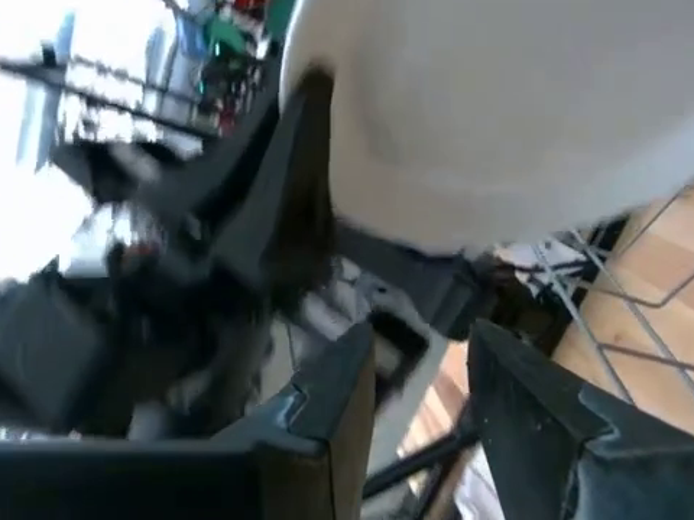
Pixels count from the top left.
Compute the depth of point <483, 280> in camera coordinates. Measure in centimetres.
46.6

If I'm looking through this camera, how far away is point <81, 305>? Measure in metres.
0.168

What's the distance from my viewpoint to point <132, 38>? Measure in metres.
3.424

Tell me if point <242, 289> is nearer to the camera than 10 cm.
nope

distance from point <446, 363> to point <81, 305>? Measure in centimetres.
60.2

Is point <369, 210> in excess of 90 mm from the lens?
yep

